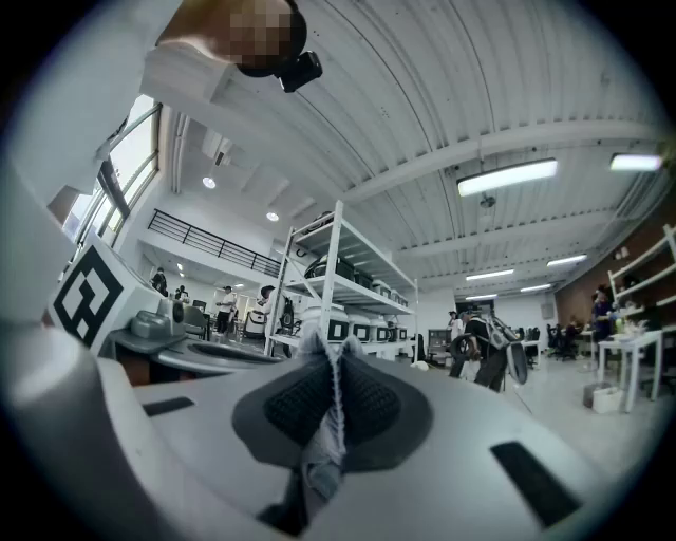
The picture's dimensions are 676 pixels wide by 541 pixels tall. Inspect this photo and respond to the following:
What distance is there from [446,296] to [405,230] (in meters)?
3.59

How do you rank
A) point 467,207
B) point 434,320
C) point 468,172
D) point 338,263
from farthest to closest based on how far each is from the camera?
point 434,320
point 467,207
point 468,172
point 338,263

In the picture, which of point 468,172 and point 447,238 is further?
point 447,238

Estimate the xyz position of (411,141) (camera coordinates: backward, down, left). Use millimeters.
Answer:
(-1277, -1322, -734)

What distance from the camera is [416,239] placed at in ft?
9.71

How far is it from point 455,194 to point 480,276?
2573 millimetres

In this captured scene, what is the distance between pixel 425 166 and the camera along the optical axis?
1349 mm

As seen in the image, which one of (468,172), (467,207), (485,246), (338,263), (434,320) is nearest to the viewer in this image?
(338,263)

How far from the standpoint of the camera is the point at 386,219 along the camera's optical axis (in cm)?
255.1

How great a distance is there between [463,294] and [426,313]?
1505mm

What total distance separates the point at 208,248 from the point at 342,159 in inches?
231.30

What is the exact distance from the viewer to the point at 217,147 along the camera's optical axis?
292.4 cm

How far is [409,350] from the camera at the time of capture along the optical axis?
17.596 ft

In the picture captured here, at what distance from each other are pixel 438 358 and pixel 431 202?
4654 mm

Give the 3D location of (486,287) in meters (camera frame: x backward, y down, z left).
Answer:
(-4.260, 0.581, -4.989)

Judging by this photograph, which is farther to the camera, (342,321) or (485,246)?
(485,246)

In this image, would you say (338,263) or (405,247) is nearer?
(338,263)

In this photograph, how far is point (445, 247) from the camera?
2.77 metres

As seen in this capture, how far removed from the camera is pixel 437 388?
0.06m

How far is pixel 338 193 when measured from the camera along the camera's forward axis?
201.6 cm

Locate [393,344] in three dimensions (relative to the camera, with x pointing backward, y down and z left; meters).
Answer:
(-1.444, 0.731, -0.534)

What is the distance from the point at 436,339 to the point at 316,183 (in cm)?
575.0

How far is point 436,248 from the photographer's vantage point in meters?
2.88
